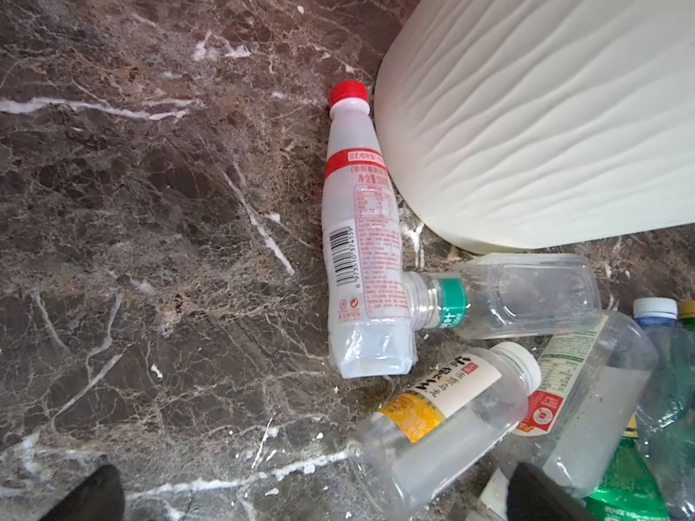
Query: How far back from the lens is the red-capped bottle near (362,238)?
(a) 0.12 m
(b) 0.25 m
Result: (b) 0.25 m
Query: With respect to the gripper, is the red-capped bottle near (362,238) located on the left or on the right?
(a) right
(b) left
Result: (a) right
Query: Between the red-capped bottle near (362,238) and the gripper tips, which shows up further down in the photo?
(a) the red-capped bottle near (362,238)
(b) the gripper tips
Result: (b) the gripper tips
